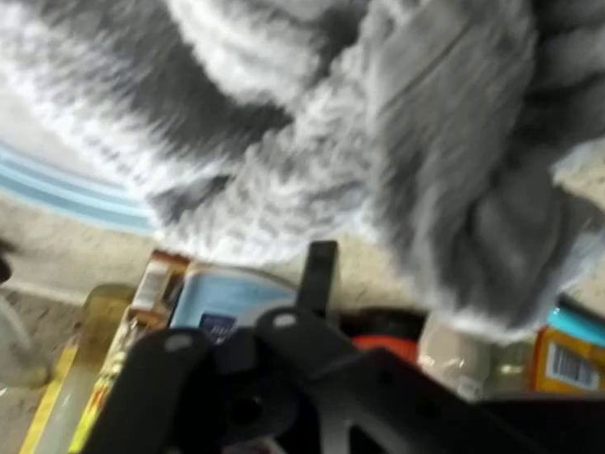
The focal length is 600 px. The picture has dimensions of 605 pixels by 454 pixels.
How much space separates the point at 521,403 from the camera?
9.3 cm

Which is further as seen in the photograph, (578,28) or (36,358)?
(36,358)

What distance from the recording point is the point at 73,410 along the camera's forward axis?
0.463 m

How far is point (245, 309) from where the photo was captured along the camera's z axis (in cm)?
38.7

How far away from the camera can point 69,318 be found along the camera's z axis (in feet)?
1.975

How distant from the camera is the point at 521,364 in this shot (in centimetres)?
38.0

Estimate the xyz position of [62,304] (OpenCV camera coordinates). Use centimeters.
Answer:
(-22.0, 7.2, 60.4)

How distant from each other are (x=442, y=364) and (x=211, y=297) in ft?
0.490

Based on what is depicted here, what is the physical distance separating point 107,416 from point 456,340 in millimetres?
301

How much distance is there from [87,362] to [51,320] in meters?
0.144

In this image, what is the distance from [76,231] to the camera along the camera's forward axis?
0.401 meters

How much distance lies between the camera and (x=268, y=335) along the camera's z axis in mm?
114

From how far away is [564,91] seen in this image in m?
0.143

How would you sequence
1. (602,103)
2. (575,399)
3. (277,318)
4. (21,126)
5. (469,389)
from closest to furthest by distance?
(575,399) → (277,318) → (602,103) → (21,126) → (469,389)

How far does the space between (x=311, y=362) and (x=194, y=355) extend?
0.020 m

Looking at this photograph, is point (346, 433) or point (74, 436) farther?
point (74, 436)

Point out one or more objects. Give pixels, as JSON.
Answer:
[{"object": "towel", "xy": [324, 121]}]

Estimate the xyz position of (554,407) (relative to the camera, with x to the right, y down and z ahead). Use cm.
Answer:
(3.9, 2.8, 9.1)
